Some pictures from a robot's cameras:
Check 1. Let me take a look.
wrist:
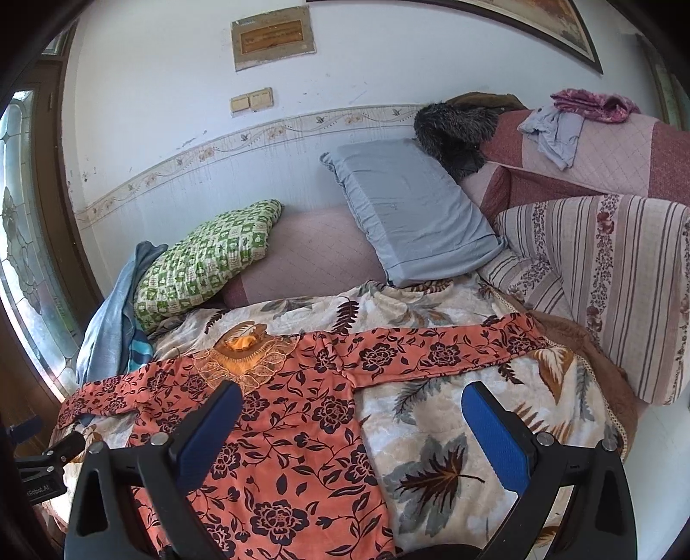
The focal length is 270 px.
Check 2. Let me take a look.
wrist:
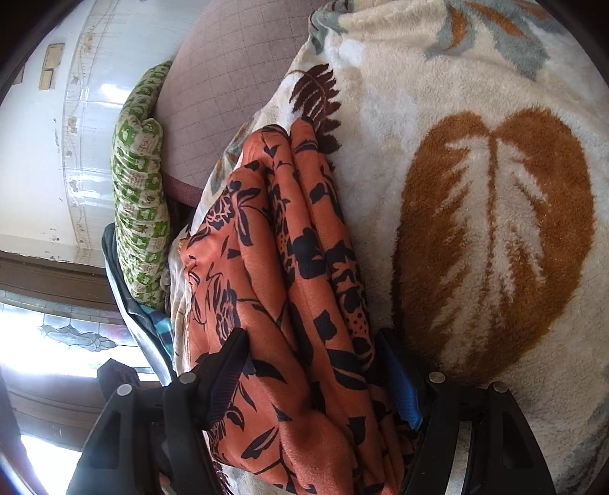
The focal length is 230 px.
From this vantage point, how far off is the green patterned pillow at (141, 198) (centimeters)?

35.4 cm

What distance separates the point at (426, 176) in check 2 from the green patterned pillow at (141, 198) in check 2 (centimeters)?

46.9 cm

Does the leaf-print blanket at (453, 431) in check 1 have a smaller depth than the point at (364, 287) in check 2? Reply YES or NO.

NO

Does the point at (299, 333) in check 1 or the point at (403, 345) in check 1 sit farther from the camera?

the point at (299, 333) in check 1

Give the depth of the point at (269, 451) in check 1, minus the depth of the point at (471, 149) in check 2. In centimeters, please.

27.1 cm

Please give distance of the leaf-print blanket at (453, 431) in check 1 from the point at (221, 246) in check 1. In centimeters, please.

72.9 cm

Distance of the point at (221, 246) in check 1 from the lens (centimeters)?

69.3 cm

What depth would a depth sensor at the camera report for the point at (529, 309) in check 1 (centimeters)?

55.4 cm

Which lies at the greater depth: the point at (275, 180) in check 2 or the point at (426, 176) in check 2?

the point at (275, 180) in check 2

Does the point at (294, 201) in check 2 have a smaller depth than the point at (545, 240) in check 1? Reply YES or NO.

YES

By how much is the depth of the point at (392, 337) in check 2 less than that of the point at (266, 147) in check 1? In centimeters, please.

75.8 cm

